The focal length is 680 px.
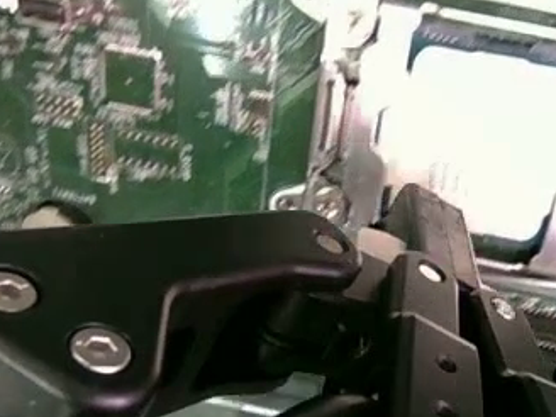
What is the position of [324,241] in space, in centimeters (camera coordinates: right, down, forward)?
(0.8, 0.5, 11.1)

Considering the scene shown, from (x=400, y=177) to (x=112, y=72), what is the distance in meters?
0.081

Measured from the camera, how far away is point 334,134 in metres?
0.170

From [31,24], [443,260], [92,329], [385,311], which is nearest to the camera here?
[92,329]

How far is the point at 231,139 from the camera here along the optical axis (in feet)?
0.605

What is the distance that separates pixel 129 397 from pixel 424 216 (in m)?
0.086

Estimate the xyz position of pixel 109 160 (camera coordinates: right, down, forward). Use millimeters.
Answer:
(-46, -13, 197)

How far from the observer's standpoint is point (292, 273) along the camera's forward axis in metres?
0.101

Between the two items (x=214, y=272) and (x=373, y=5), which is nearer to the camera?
(x=214, y=272)

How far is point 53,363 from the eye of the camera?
0.070 meters

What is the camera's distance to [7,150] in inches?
8.07

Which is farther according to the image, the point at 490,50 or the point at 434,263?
the point at 490,50

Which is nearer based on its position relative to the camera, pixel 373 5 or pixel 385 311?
pixel 385 311

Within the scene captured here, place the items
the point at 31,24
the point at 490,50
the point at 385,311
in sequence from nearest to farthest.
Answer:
the point at 385,311, the point at 490,50, the point at 31,24

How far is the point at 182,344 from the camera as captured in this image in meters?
0.093

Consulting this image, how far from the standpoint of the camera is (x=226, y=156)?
187 mm

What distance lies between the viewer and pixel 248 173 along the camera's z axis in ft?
0.611

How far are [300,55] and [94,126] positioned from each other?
2.44 inches

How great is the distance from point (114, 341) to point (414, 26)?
110 millimetres

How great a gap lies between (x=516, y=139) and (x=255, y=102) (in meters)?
0.067

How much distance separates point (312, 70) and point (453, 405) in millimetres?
110

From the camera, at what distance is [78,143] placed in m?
0.197

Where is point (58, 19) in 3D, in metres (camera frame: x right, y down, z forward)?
(-0.051, -0.044, 0.172)
